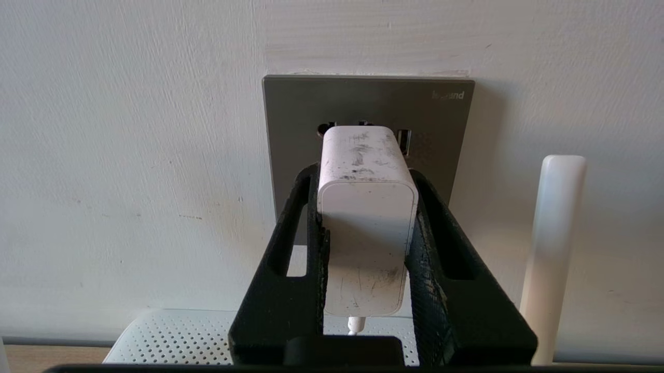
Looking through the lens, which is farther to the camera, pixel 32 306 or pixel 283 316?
pixel 32 306

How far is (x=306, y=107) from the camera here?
0.148 m

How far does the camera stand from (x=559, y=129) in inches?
6.09

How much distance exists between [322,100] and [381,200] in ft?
0.217

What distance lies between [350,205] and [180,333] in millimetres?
170

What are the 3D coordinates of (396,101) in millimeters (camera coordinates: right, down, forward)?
(28, -39, 146)

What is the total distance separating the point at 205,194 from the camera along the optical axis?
0.591 ft

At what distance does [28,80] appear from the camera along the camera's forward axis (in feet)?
0.513

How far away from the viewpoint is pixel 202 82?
153mm

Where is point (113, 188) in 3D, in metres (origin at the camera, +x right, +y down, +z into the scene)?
(-0.118, -0.001, 0.181)

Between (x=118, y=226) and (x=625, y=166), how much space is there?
0.884 ft

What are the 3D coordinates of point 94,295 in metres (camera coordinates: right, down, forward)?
(-0.156, 0.069, 0.219)

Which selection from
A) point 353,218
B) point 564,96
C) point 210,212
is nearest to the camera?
point 353,218

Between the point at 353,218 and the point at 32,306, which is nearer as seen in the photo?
the point at 353,218

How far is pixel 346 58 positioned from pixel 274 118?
4.1 cm

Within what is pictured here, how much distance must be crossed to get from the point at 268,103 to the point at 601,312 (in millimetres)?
234

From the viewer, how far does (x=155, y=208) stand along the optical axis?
7.31 inches

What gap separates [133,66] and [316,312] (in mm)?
143

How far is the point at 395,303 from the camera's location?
11.8 cm

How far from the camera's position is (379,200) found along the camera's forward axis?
0.100 meters

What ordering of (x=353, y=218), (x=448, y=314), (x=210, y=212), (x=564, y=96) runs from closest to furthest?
(x=448, y=314) → (x=353, y=218) → (x=564, y=96) → (x=210, y=212)

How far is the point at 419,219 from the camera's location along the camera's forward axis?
0.098m

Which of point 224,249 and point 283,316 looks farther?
point 224,249
